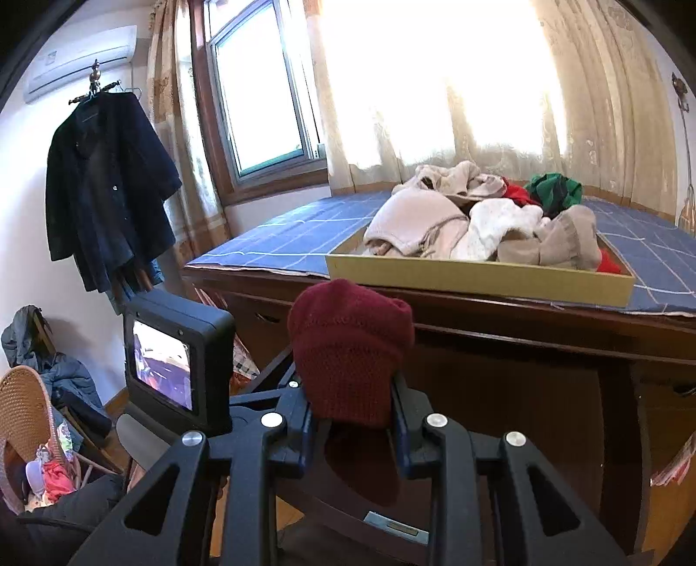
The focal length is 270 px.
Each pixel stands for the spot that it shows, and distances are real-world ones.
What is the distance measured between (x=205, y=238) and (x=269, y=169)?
533mm

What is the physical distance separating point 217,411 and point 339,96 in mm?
868

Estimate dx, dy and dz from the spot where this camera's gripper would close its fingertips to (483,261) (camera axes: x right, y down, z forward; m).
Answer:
(0.104, -0.067, 0.062)

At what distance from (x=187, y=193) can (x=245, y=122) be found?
18.88 inches

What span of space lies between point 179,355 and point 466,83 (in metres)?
0.779

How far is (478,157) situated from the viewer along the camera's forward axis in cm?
58.5

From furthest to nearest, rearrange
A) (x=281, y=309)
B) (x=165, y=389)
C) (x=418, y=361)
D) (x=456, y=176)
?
1. (x=281, y=309)
2. (x=418, y=361)
3. (x=456, y=176)
4. (x=165, y=389)

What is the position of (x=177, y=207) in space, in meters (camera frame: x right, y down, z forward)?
(-0.935, -0.494, 1.163)

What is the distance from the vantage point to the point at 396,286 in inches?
9.64

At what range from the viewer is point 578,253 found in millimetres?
149

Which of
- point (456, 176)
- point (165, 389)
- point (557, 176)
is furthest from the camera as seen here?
point (456, 176)

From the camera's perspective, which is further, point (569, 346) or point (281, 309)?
point (281, 309)

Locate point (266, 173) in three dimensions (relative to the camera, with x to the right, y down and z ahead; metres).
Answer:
(-0.397, -0.592, 1.112)

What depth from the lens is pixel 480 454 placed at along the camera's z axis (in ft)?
0.206

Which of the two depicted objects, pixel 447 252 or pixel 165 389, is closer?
pixel 165 389

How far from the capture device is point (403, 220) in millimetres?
247

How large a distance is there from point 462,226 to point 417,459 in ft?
0.774

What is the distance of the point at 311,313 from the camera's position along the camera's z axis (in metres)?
0.092

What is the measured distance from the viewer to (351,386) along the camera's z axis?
0.277ft

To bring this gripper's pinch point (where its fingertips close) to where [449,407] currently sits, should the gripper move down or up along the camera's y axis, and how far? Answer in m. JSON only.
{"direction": "down", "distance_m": 0.092}

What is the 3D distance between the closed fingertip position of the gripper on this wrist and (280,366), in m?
0.192

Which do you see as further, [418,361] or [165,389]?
[418,361]

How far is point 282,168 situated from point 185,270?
29.07 inches

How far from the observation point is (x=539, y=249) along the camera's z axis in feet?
0.559

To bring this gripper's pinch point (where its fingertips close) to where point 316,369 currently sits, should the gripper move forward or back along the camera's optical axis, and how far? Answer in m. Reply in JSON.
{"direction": "back", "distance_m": 0.042}

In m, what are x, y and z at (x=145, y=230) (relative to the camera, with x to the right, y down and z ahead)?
(-0.849, -0.283, 0.838)

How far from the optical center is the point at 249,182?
3.933 feet
